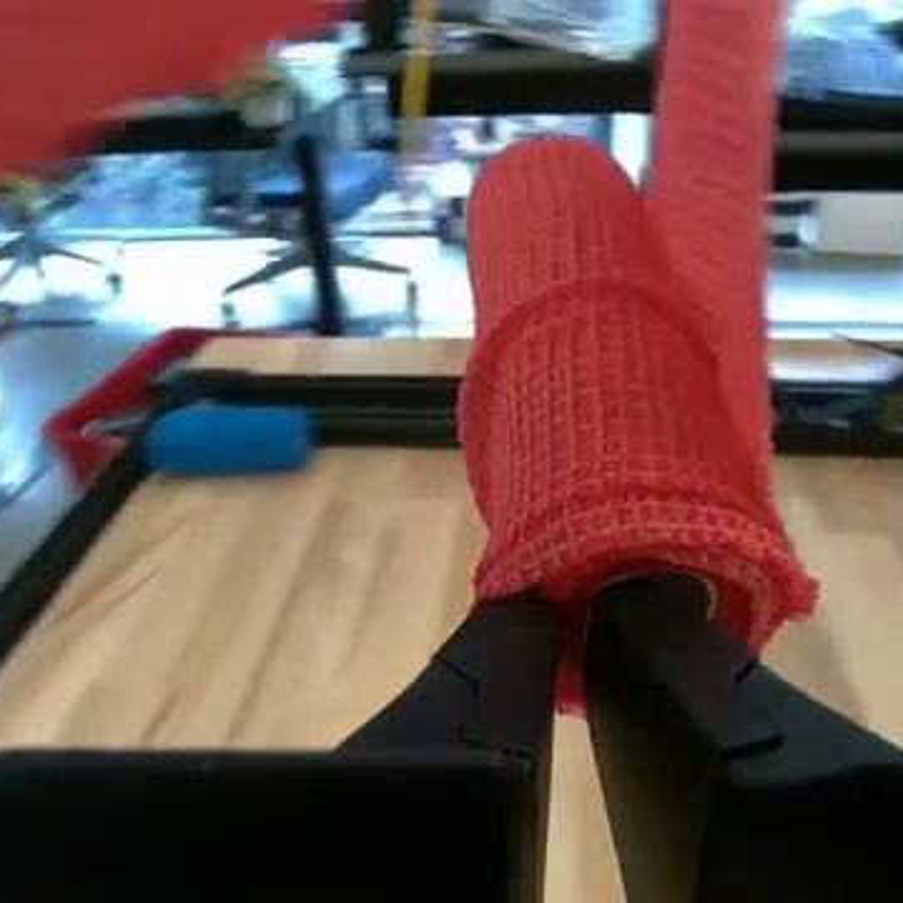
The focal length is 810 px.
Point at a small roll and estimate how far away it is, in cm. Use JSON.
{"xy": [211, 440], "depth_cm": 57.0}
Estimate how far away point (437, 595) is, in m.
0.465
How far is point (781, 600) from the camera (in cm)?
9.7
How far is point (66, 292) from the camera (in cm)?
327.7
